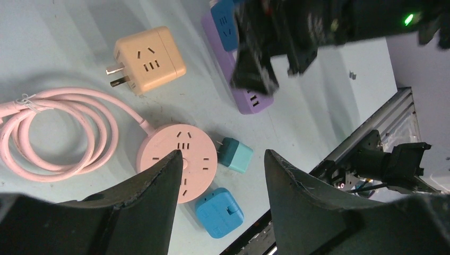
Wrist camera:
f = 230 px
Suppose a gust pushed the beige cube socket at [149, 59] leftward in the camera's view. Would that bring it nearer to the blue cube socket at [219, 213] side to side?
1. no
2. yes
1.
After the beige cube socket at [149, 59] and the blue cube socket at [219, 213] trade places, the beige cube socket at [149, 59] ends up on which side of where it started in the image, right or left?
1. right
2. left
1.
